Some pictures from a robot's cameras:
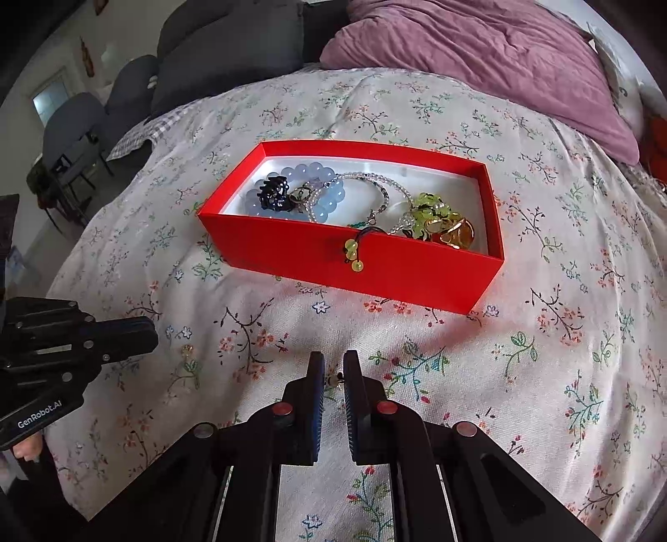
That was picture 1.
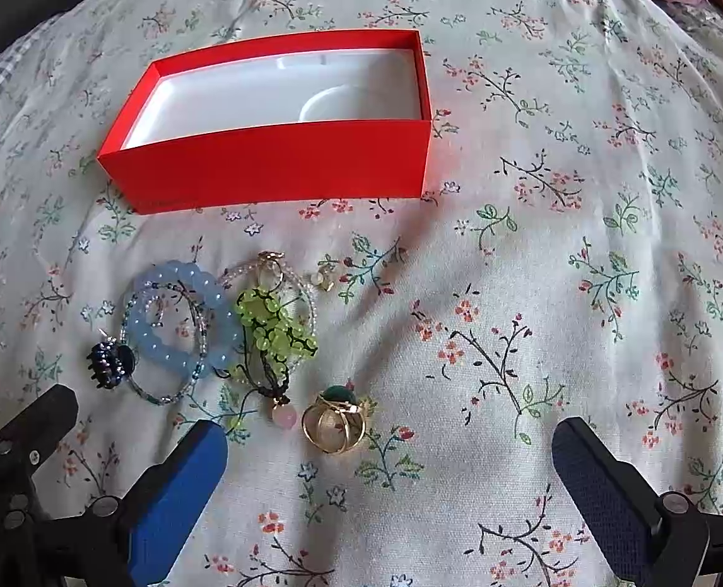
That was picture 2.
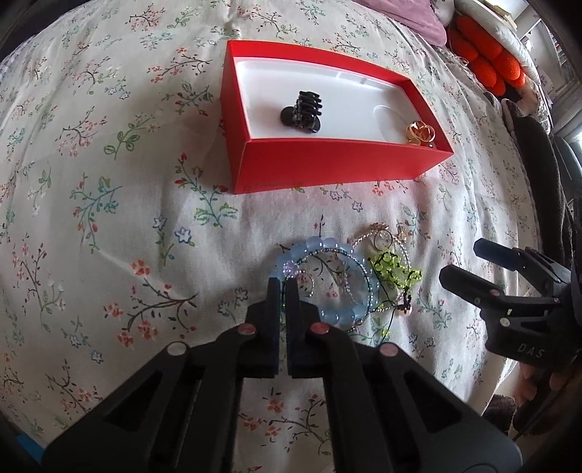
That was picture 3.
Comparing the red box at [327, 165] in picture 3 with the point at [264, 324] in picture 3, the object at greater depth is the red box at [327, 165] in picture 3.
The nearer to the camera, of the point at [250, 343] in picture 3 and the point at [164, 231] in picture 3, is the point at [250, 343] in picture 3.
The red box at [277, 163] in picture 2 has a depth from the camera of 0.182 meters.
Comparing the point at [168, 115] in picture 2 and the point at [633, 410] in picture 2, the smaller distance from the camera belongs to the point at [633, 410] in picture 2.
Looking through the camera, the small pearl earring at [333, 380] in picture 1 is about 0.134 meters away.
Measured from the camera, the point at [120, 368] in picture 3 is 0.086 meters away.
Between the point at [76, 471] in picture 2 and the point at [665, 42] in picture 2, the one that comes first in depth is the point at [76, 471] in picture 2.
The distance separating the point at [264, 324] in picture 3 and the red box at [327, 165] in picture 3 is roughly 0.093 meters.
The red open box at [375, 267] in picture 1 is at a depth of 0.135 meters.
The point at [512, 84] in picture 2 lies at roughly 0.239 meters from the camera.
